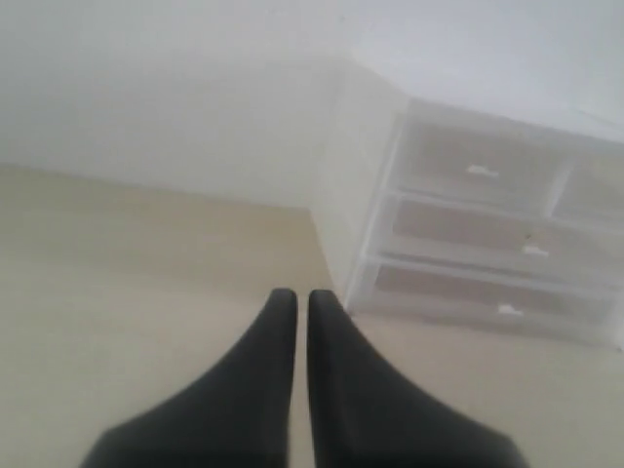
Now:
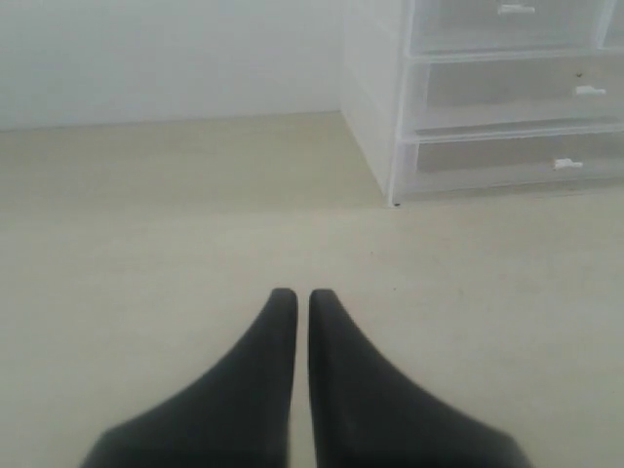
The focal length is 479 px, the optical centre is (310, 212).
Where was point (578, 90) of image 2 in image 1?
[526, 248]
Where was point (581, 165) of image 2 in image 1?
[521, 314]
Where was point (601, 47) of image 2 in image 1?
[549, 216]
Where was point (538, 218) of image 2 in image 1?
[476, 358]
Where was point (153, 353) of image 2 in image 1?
[78, 428]
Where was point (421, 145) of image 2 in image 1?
[382, 266]
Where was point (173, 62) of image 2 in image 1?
[167, 135]
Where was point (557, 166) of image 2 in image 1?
[500, 310]
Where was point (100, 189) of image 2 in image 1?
[64, 240]
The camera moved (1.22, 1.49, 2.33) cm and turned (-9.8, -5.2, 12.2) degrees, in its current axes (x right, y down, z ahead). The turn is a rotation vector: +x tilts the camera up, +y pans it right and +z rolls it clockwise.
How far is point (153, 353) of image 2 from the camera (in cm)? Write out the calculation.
Same point in image 1: (78, 428)
Lens distortion: small
With the camera's turn undone = (78, 428) rotated by (9.8, 5.2, -12.2) degrees = (179, 365)
Shift in x = 179 - 153 = 26 px
Pixels from centre = 179 - 310 = -131 px
Depth = (focal length * move right - pixels from centre * move ahead) / shift = (479 * 1.22 - (-131) * 2.33) / 26 = (584.38 - (-305.23)) / 26 = 889.61 / 26 = 34.2 cm
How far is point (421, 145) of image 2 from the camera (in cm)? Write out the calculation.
Same point in image 1: (382, 266)
Lens distortion: small
With the camera's turn undone = (382, 266) rotated by (9.8, 5.2, -12.2) degrees = (428, 163)
Shift in y = 163 - 145 = 18 px
Pixels from centre = 163 - 212 = -49 px
Depth = (focal length * move down - pixels from centre * move ahead) / shift = (479 * 1.49 - (-49) * 2.33) / 18 = (713.71 - (-114.17)) / 18 = 827.88 / 18 = 46.0 cm
